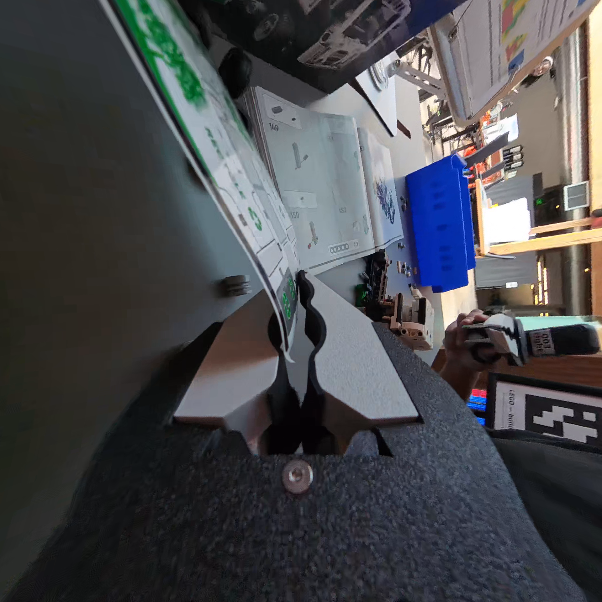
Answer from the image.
(1) In this image, which is closer: the surface at (321, 137) or the blue bin @ (439, 228)? Answer in JSON.
Solution: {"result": "surface at (321, 137)"}
(2) From this vantage point, how far off is the surface at (382, 600)? Give it in m. Roughly is fine. Answer in JSON.
Solution: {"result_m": 0.04}
(3) From this vantage point, how far off is the surface at (372, 598)? Give it in m. Roughly is fine. Answer in JSON.
Solution: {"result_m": 0.04}
(4) How far off is the surface at (590, 168) from whoever took this picture? Give it in m. Roughly is fine. Answer in JSON.
Solution: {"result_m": 4.95}
(5) Of the two, the surface at (586, 439) and the surface at (298, 416), which is closest to the camera? Answer in JSON.
Solution: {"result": "surface at (298, 416)"}
(6) Can you measure the surface at (382, 600) to the blue bin @ (439, 228)? Give it in m. Roughly is fine. Answer in JSON.
Solution: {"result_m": 0.64}
